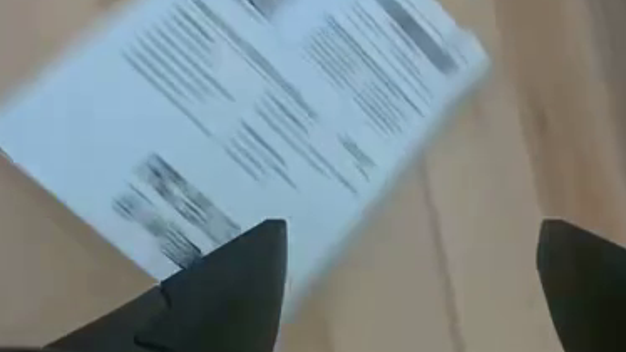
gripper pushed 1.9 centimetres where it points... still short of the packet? Yep.
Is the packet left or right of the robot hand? Left.
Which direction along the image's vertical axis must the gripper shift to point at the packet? Up.
